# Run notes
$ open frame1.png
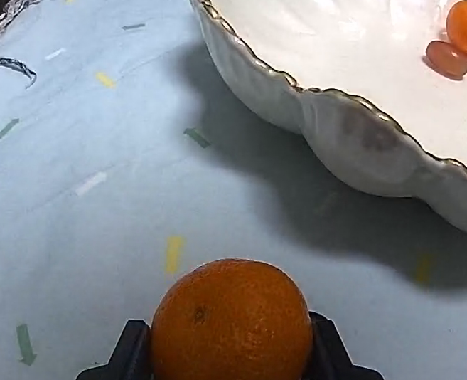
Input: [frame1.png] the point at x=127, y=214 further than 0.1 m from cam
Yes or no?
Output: yes
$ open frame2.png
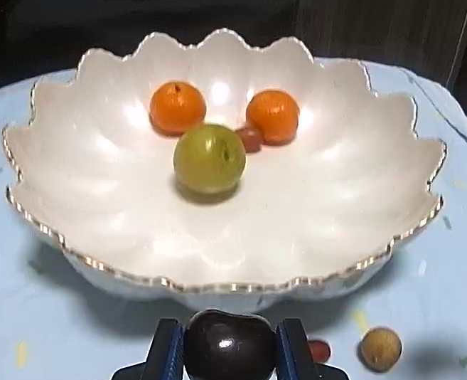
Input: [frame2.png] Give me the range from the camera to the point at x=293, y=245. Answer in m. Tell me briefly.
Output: Maybe 0.272 m.
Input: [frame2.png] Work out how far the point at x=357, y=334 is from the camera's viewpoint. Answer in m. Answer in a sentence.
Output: It's roughly 0.229 m from the lens.
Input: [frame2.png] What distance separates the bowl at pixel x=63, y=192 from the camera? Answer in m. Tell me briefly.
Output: 0.272 m from the camera.
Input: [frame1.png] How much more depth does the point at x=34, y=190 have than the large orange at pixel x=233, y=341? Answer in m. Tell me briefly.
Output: Around 0.071 m, I think.
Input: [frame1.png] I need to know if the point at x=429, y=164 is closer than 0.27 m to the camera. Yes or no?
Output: yes
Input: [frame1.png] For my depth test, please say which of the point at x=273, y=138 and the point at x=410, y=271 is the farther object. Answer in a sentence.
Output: The point at x=273, y=138 sits farther back.
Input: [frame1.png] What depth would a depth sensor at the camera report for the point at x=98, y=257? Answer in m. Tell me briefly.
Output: Maybe 0.151 m.
